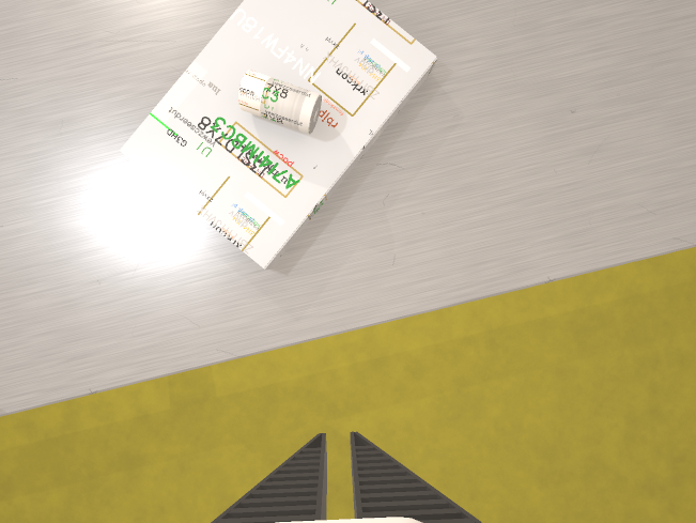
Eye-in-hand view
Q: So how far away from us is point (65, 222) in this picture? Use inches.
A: That's 10.3 inches.
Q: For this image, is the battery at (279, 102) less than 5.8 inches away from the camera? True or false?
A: False.
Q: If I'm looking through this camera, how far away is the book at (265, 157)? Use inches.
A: Roughly 9.7 inches.
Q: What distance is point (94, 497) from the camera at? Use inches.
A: The camera is 34.6 inches from point (94, 497).
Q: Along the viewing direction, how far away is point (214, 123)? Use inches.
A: Roughly 9.7 inches from the viewpoint.
